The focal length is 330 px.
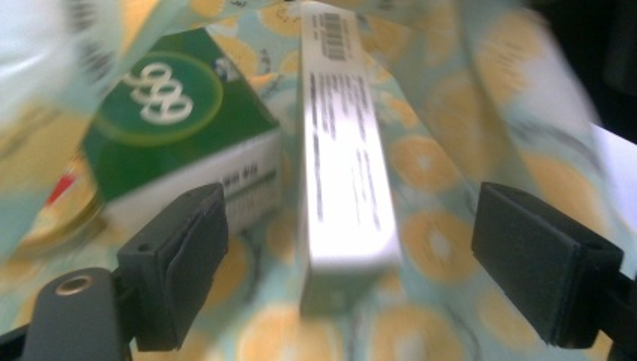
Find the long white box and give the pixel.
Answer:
[346,172]

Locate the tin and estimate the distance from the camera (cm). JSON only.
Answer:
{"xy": [63, 218], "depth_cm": 18.3}

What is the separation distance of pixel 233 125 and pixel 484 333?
0.561 feet

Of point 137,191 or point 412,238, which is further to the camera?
point 412,238

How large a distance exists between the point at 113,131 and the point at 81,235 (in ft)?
0.267

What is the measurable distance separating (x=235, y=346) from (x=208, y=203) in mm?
106

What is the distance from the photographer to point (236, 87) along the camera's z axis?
15.9 centimetres

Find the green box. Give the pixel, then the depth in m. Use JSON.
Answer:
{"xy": [181, 127], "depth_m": 0.142}

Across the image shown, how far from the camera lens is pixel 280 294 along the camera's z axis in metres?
0.174

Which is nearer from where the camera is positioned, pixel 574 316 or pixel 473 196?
pixel 574 316

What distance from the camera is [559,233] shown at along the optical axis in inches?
2.65

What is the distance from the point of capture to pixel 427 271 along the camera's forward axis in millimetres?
191

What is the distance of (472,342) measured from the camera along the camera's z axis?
0.173 m

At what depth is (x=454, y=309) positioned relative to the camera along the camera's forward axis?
18.2 cm

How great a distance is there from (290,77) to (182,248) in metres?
0.221

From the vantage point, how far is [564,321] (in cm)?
6.7

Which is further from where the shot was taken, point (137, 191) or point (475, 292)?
point (475, 292)

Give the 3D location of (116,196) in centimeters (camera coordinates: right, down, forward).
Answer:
(-7.6, 0.6, 12.1)

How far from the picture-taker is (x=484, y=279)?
192 mm

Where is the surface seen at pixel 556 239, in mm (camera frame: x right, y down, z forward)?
(50, 12, 68)
